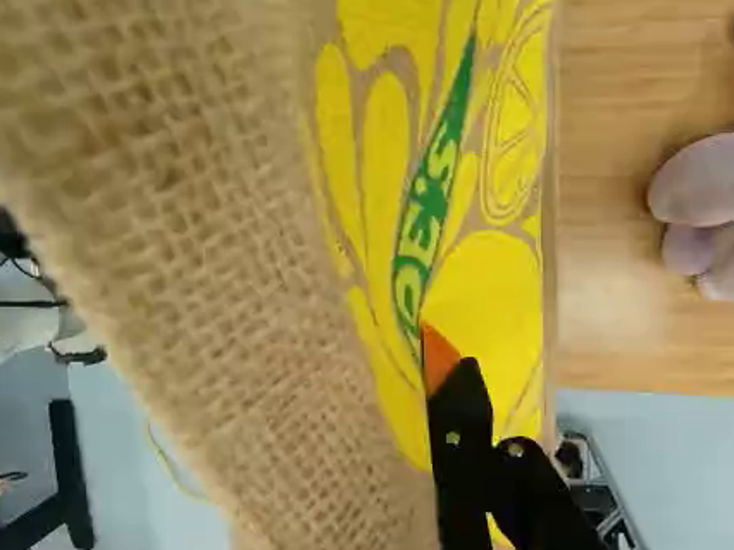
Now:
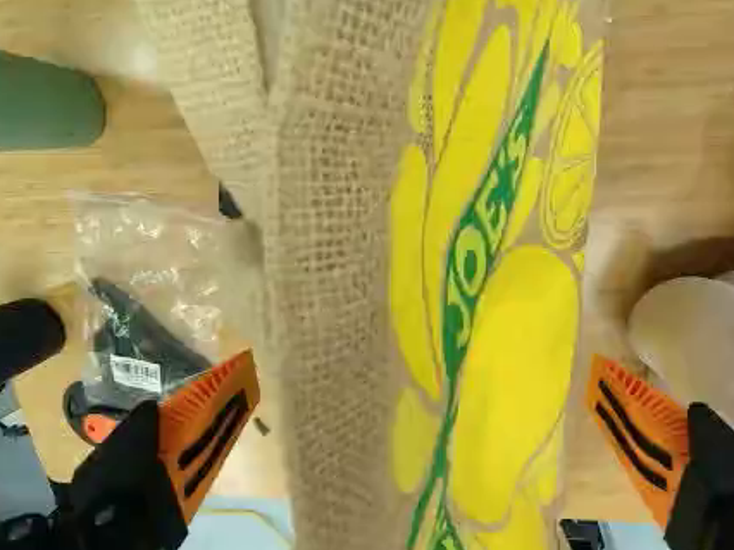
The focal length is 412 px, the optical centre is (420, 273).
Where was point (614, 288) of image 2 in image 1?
[630, 175]
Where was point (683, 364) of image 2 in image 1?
[689, 195]
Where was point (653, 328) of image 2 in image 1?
[667, 182]
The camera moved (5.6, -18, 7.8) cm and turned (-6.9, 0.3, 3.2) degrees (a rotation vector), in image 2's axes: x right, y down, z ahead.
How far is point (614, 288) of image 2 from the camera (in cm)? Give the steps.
Same point in image 1: (630, 175)
Lens distortion: small
With the camera's turn undone = (630, 175) rotated by (6.9, -0.3, -3.2) degrees = (628, 109)
Parallax in y = 109 - 288 = -179 px
Pixels from centre = 109 - 273 = -164 px
Depth = (focal length * move down - pixels from centre * move ahead) / parallax = (412 * (-18) - (-164) * 7.8) / (-179) = (-7416 - (-1279.2)) / (-179) = -6136.8 / (-179) = 34.3 cm
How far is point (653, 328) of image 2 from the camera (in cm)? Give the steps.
Same point in image 1: (667, 182)
Lens distortion: small
With the camera's turn undone = (667, 182) rotated by (6.9, -0.3, -3.2) degrees = (666, 114)
Parallax in y = 114 - 328 = -214 px
Pixels from centre = 114 - 273 = -159 px
Depth = (focal length * move down - pixels from centre * move ahead) / parallax = (412 * (-18) - (-159) * 7.8) / (-214) = (-7416 - (-1240.2)) / (-214) = -6175.8 / (-214) = 28.9 cm
